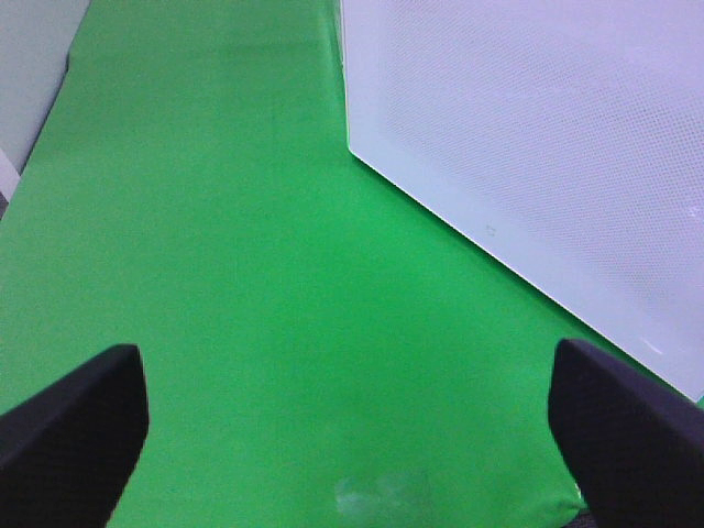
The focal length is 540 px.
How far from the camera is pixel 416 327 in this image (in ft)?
1.362

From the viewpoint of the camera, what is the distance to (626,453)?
3.69 inches

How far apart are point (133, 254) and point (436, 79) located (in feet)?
0.972

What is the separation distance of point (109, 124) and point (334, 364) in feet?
1.306

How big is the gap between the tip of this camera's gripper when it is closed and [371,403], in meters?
0.269

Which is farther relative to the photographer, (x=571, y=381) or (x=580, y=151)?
(x=580, y=151)

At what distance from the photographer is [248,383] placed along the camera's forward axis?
39.2 cm

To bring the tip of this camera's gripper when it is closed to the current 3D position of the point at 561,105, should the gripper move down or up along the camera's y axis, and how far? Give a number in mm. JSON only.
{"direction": "up", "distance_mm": 110}

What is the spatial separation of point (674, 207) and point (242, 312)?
30.4 centimetres

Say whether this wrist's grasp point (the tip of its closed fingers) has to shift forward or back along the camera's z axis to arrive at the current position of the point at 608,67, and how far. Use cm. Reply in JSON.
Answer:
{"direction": "forward", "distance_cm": 16.0}

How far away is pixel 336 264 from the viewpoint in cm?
46.0

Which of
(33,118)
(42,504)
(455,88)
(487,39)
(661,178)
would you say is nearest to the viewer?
(42,504)

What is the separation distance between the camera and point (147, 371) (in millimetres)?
403

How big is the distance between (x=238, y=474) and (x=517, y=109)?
292 millimetres

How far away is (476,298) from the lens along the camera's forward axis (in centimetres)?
43.0

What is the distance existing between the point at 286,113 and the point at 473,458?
16.02 inches

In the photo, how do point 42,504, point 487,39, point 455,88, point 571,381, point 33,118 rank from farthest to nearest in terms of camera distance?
point 33,118, point 455,88, point 487,39, point 571,381, point 42,504

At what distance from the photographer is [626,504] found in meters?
0.094

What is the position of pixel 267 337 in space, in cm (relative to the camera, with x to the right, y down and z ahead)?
(-6.3, 7.4, 41.7)

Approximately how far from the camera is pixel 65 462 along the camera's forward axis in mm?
89

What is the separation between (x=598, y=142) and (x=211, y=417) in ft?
0.994

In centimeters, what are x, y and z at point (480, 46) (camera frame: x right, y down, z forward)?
(8.2, -12.1, 34.3)

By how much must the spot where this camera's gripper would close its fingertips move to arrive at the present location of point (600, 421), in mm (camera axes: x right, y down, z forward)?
(46, 2, -20)

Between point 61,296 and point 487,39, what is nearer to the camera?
point 487,39

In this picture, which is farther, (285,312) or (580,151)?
(285,312)

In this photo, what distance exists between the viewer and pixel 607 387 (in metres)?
0.098

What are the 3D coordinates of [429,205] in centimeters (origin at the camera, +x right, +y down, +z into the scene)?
(7.0, -3.1, 48.0)
